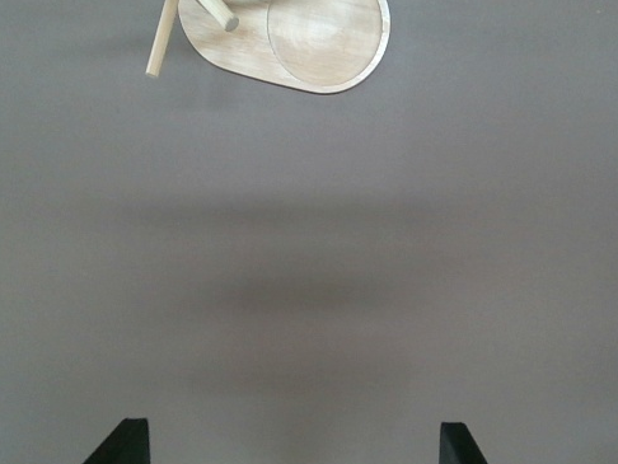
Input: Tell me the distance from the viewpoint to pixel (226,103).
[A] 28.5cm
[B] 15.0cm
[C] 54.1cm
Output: [C]
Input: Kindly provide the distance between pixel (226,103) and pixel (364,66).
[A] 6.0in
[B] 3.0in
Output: [A]
